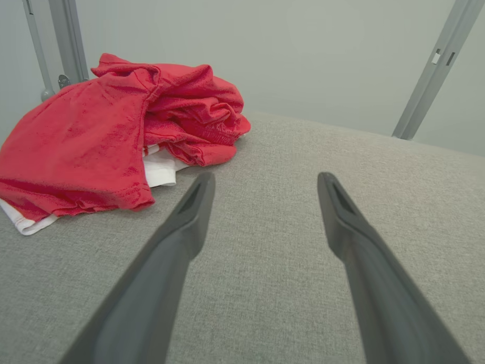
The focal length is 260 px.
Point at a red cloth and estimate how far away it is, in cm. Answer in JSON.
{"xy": [68, 171], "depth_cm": 21.3}
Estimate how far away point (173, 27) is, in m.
0.701
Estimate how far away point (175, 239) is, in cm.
7.3
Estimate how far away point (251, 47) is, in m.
0.708
